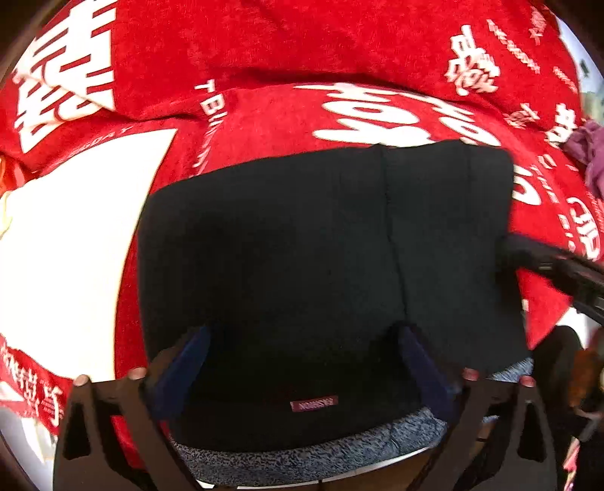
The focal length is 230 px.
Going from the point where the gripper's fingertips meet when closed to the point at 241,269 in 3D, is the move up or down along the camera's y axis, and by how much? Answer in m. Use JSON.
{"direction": "up", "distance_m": 0.027}

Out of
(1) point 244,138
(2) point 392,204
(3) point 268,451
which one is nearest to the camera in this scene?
(3) point 268,451

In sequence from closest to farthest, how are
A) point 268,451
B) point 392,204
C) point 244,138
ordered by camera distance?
point 268,451
point 392,204
point 244,138

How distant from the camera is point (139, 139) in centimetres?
25.4

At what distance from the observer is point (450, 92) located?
0.338 meters

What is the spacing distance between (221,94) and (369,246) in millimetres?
344

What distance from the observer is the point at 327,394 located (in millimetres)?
113

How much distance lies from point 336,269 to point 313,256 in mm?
16

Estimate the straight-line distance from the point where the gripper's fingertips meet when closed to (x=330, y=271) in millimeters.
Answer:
32

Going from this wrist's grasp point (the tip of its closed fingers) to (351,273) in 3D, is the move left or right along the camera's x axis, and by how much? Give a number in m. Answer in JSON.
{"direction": "right", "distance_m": 0.029}

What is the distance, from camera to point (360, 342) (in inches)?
4.89

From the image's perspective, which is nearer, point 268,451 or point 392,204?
point 268,451

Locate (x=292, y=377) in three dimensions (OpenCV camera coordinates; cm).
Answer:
(-0.6, 6.7, 11.6)

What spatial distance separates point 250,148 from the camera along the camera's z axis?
0.793 feet

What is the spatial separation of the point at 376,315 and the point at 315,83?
0.410 m

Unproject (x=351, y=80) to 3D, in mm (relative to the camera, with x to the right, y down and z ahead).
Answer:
(90, -333, 339)

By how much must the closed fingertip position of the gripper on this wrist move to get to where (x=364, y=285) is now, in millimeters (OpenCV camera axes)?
(37, -17, 5)

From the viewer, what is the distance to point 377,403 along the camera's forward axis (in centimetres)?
11.0

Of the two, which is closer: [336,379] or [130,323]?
[336,379]

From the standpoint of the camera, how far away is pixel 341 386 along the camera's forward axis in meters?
0.115

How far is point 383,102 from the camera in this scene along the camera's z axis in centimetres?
30.6

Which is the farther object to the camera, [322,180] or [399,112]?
[399,112]

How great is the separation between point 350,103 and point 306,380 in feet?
1.175

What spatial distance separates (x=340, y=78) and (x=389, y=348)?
439 mm

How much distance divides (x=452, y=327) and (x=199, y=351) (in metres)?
0.158

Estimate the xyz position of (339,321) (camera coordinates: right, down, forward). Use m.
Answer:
(0.021, 0.037, 0.128)

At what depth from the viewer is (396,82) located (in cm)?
33.2
